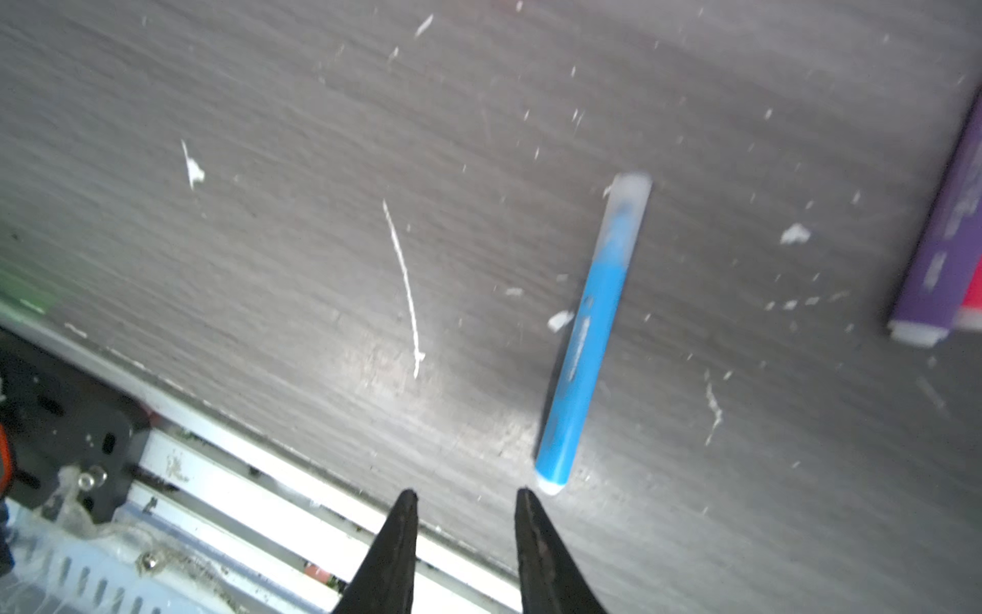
* **end effector lateral offset to the blue pen seen at x=590, y=332 (inches):** 1.9 to the right
* **the blue pen seen at x=590, y=332 above/below tool axis (wrist cam) (inches):** 0.6 up
* **forward reach from the gripper tips to the blue pen seen at x=590, y=332 (inches):** 2.4
